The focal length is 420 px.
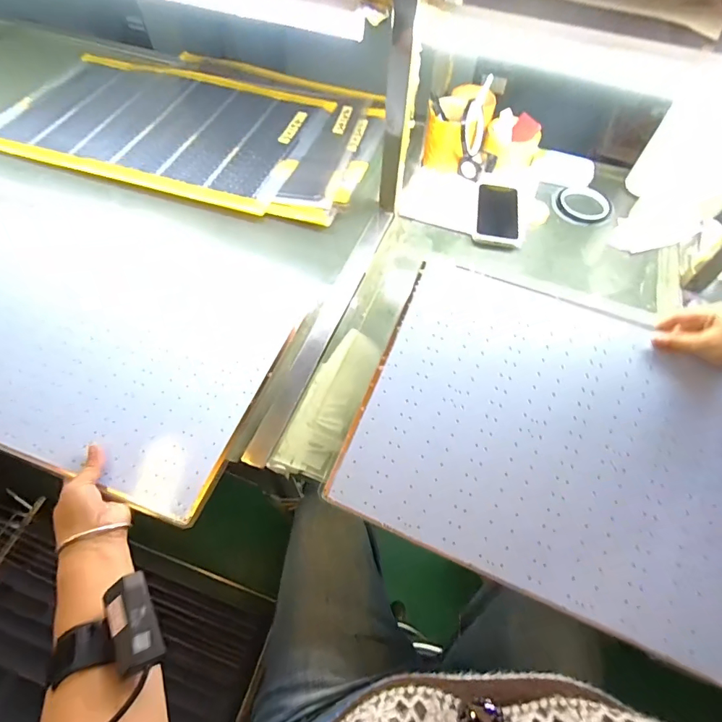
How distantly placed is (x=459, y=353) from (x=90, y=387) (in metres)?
0.466

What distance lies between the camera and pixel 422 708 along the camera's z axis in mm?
247

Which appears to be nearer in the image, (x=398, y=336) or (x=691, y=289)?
(x=398, y=336)

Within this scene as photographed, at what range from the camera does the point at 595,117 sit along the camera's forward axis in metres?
1.271

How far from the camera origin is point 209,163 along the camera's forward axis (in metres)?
0.769

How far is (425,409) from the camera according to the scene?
510 mm

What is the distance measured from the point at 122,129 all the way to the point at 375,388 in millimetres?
744

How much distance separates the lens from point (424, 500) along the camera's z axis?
0.477 m

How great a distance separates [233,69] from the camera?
0.933 meters

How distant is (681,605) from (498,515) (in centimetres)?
19.5

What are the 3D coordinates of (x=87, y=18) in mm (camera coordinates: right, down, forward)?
(-1167, -1460, 1789)

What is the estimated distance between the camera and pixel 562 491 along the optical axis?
1.544 feet

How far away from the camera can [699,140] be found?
719 mm

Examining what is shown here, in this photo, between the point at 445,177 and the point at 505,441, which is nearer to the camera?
the point at 505,441

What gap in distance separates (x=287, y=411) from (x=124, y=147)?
0.637m

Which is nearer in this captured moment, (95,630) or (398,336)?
(95,630)

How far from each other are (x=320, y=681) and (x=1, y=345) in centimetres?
58.6

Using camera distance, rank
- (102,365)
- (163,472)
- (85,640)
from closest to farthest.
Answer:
(85,640) < (163,472) < (102,365)

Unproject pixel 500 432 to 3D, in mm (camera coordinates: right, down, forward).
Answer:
(165, 84, 495)

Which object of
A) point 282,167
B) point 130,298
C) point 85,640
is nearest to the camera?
point 85,640

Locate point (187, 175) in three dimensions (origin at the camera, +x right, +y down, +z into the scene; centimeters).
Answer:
(-31.0, -33.1, 74.8)

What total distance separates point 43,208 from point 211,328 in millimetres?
412

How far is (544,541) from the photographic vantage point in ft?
1.491
